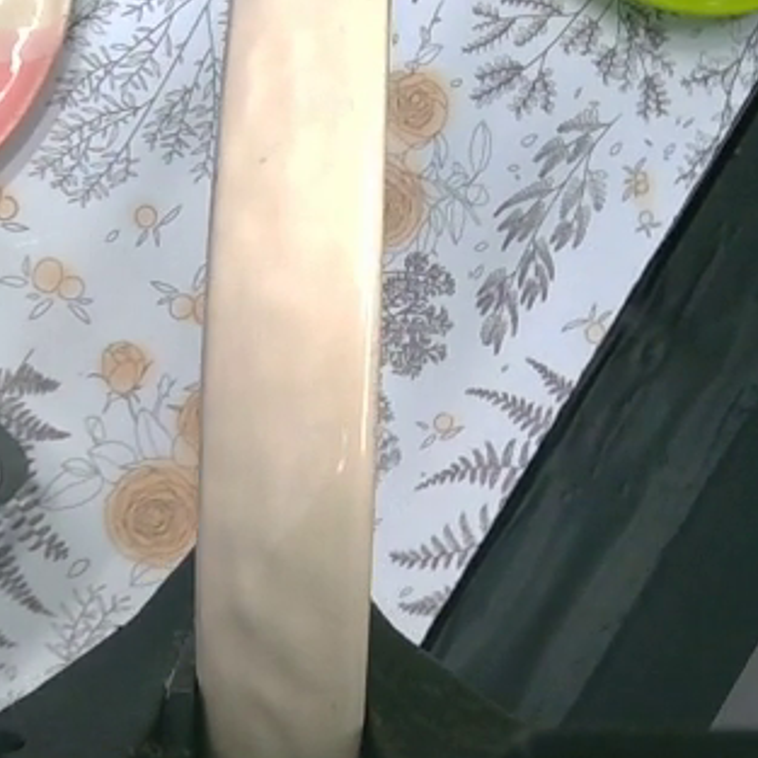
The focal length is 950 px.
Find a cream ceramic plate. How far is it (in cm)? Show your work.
Position in the image: (291, 366)
Opposite edges: (204, 434), (371, 440)
Size in the image = √((371 − 204)² + (440 − 434)²) = 167 px
Physical size ≈ 1.5 cm
Depth = focal length × physical size / size in the image = 950 × 1.5 / 167 = 8.5 cm
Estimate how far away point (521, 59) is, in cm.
38.0
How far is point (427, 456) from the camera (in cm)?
37.4
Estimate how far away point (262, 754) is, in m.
0.08
